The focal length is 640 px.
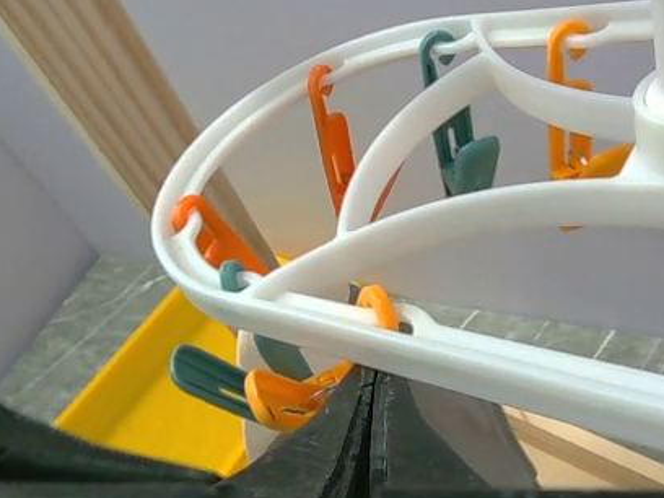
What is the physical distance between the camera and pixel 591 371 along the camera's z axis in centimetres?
9.9

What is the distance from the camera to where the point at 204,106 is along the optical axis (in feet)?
2.215

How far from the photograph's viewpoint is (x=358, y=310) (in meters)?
0.128

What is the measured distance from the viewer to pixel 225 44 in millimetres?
598

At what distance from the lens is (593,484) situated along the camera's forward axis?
1.728ft

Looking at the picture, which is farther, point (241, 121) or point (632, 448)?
point (632, 448)

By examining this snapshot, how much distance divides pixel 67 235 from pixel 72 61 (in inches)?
31.39

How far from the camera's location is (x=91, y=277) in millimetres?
1012

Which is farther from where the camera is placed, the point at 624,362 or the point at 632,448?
the point at 624,362

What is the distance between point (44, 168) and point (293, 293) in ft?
2.911

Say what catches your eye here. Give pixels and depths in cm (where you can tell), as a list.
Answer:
- hanger ring (550, 210)
- orange clothespin (290, 393): 15.5 cm

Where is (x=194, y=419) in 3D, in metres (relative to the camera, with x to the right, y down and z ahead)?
(-0.158, 0.197, 0.744)

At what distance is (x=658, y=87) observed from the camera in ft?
0.397

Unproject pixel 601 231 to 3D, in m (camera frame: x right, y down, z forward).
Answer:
(0.240, -0.016, 0.551)

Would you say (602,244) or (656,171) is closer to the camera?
(656,171)

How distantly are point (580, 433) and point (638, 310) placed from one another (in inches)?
6.05

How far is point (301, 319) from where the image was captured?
134mm

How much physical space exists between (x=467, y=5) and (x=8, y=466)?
41.1 cm
